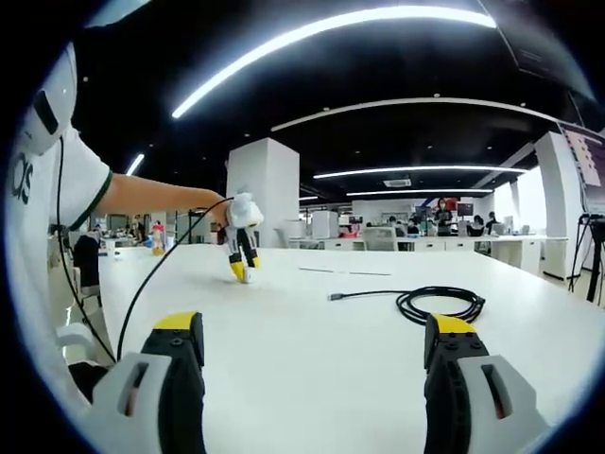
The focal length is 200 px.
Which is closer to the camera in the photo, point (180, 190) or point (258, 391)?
point (258, 391)

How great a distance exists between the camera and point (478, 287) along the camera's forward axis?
0.323 metres

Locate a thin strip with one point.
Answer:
(345, 272)

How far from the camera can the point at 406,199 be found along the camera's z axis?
534.4cm

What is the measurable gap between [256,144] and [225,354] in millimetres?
3819

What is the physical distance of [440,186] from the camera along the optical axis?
5191 millimetres

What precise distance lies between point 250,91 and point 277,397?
3.018 m

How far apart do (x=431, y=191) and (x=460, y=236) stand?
2973mm

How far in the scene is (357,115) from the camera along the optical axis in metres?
2.828

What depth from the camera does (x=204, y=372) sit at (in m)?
0.130

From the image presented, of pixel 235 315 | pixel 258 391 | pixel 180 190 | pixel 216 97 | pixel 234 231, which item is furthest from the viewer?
pixel 216 97

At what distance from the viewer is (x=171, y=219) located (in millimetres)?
5968

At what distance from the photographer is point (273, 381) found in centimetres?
13.4

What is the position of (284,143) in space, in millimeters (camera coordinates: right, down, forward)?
(-602, -1788, 3750)

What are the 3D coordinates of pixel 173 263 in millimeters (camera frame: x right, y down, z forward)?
(-572, 130, 662)

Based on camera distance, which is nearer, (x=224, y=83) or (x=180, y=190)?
(x=180, y=190)

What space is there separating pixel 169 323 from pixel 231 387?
8.7cm

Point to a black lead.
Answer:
[142, 283]

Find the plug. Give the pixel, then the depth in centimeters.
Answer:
(333,296), 35.4 centimeters

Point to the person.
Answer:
(47, 218)

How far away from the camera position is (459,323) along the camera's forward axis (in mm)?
77
